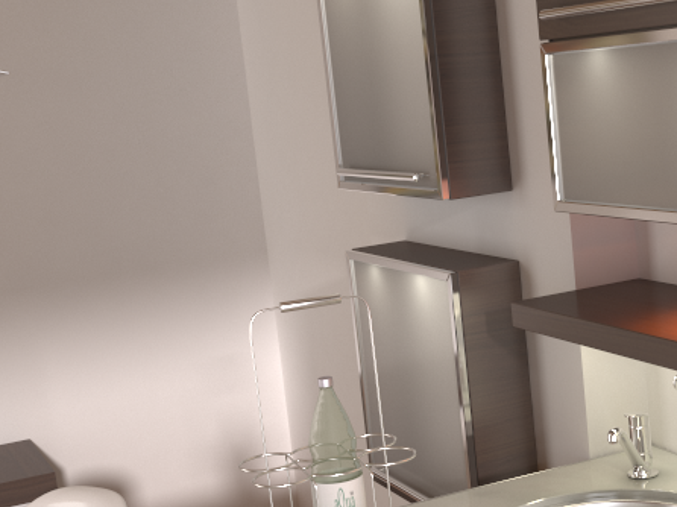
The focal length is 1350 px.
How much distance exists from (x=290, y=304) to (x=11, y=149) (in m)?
2.59

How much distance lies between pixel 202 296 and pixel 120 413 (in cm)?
51

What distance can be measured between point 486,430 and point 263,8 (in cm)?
221

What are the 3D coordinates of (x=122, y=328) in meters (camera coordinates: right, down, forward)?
(-0.76, 0.27, 4.82)

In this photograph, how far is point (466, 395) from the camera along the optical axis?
9.35ft

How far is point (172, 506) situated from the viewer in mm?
4944

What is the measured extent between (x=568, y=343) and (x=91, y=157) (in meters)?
2.46

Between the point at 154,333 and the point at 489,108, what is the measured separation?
2.35 metres

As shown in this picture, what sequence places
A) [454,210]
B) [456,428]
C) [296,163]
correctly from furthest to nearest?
1. [296,163]
2. [454,210]
3. [456,428]

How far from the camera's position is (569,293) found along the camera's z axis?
104 inches

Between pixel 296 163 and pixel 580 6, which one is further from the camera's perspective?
pixel 296 163

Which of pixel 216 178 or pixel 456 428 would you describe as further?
pixel 216 178

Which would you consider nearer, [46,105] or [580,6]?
[580,6]

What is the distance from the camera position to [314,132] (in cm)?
434

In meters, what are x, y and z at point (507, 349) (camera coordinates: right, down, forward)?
(0.36, 0.21, 2.88)

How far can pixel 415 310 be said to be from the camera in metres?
3.03

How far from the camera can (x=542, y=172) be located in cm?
272

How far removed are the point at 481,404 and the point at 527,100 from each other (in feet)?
2.14

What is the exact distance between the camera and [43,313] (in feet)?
15.5

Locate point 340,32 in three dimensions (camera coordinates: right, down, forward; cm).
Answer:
(1, -52, 319)

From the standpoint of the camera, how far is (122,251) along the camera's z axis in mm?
4803

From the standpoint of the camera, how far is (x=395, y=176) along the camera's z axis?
293 cm

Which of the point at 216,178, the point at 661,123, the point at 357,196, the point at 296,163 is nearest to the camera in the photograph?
the point at 661,123
